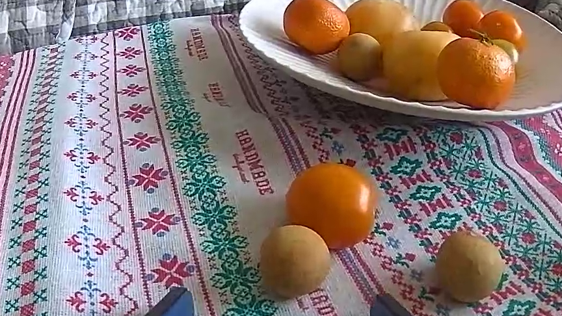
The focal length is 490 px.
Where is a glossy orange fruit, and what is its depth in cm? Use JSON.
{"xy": [334, 200], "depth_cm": 18.0}
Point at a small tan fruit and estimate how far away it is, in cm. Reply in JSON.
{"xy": [359, 60], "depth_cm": 25.8}
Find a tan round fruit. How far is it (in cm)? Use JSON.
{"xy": [467, 265], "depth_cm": 16.1}
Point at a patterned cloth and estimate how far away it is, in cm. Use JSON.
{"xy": [44, 188], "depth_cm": 20.5}
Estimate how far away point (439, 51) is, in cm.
23.5
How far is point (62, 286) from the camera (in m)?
0.16
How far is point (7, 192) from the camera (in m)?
0.21
